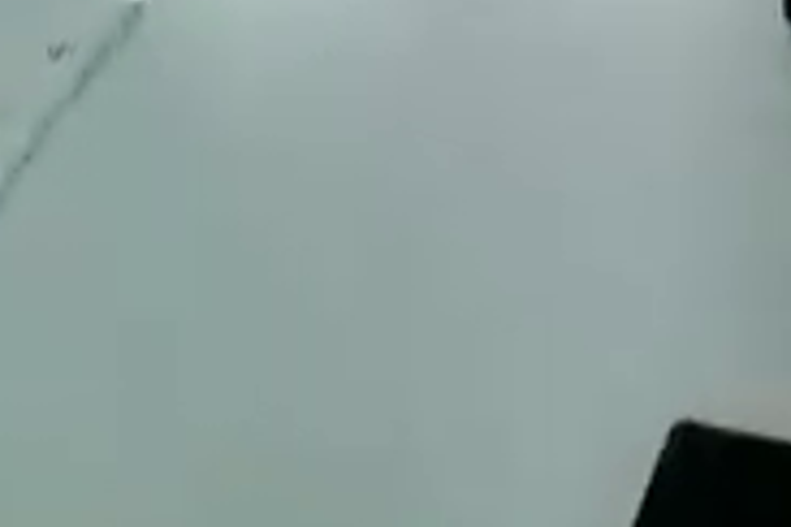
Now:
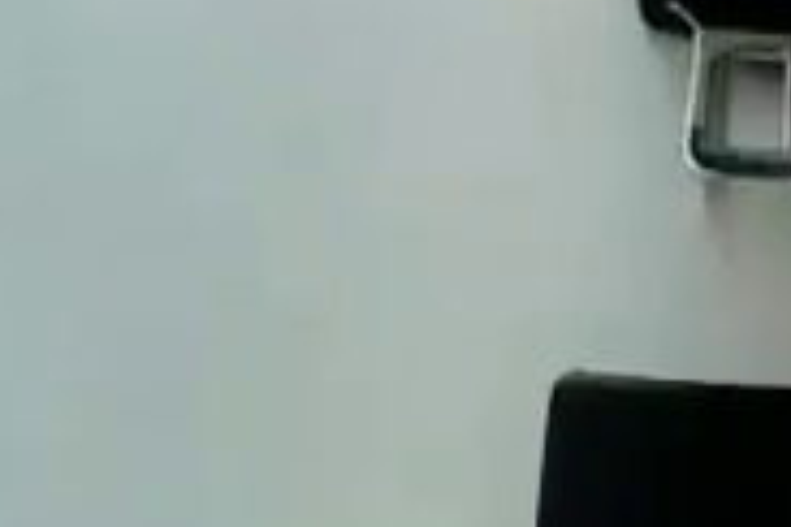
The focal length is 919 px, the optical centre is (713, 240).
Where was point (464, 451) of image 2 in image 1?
[554, 481]
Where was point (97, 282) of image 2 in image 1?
[270, 328]
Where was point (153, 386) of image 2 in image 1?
[311, 411]
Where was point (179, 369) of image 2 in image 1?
[334, 400]
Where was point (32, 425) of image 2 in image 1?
[202, 430]
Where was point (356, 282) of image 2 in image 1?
[484, 350]
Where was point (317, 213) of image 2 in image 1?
[458, 295]
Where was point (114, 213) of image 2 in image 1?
[289, 277]
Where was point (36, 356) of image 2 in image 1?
[212, 378]
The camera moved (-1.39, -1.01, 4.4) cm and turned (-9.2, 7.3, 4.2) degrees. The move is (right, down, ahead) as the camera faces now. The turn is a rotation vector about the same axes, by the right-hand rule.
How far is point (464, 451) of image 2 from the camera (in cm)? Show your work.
Same point in image 1: (554, 481)
Lens distortion: too large to triangulate
Estimated depth ≈ 13.9 cm
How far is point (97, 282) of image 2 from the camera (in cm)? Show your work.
Same point in image 1: (270, 328)
Lens distortion: too large to triangulate
Estimated depth ≈ 15.3 cm
